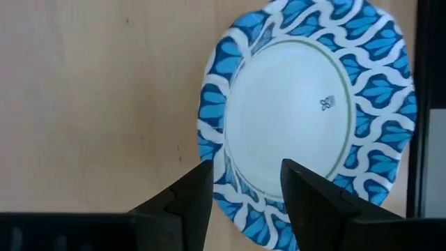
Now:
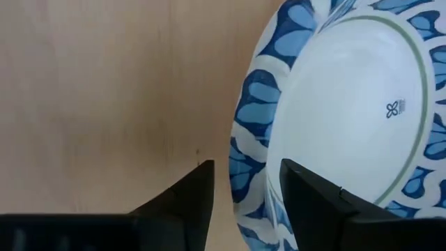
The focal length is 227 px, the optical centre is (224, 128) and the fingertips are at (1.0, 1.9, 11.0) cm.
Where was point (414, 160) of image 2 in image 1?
[349, 140]
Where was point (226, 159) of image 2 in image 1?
[196, 146]
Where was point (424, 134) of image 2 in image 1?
[352, 119]
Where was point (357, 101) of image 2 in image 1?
[296, 99]
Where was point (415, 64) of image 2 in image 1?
[333, 68]
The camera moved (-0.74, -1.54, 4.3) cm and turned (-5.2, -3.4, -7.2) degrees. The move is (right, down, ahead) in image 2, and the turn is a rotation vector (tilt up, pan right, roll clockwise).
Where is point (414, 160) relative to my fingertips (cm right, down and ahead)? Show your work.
Same point in image 1: (349, 140)
Lens distortion: small
Without the rotation = (349, 140) rotated by (5.2, 3.4, 7.2) degrees = (365, 136)
Parallax in x = 365 − 414 = -49 px
Pixels from centre = 365 − 224 = 141 px
Depth = (focal length × move right − pixels from centre × move ahead) ÷ parallax = (227 × (-0.74) − 141 × 4.3) ÷ (-49) = (-167.98 − 606.3) ÷ (-49) = -774.28 ÷ (-49) = 15.8 cm
Right of the camera ≈ 13.4 cm
Down from the camera ≈ 2.3 cm
From the fingertips = (right, down, depth) − fingertips = (13.4, 2.3, 15.8) − (1.0, 1.9, 11.0) = (12.4, 0.4, 4.8) cm
Between the fingers? no
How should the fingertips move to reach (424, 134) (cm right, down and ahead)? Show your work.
Same point in image 1: (352, 119)
Lens distortion: small
Without the rotation = (352, 119) rotated by (5.2, 3.4, 7.2) degrees = (372, 115)
Parallax in x = 372 − 424 = -52 px
Pixels from centre = 372 − 224 = 148 px
Depth = (focal length × move right − pixels from centre × move ahead) ÷ parallax = (227 × (-0.74) − 148 × 4.3) ÷ (-52) = (-167.98 − 636.4) ÷ (-52) = -804.38 ÷ (-52) = 15.5 cm
Right of the camera = (x − centre x) × depth ÷ focal length = (424 − 224) × 15.5 ÷ 227 = 13.7 cm
Down from the camera = (y − centre y) × depth ÷ focal length = (134 − 128) × 15.5 ÷ 227 = 0.4 cm
From the fingertips = (right, down, depth) − fingertips = (13.7, 0.4, 15.5) − (1.0, 1.9, 11.0) = (12.7, -1.5, 4.5) cm
Between the fingers? no
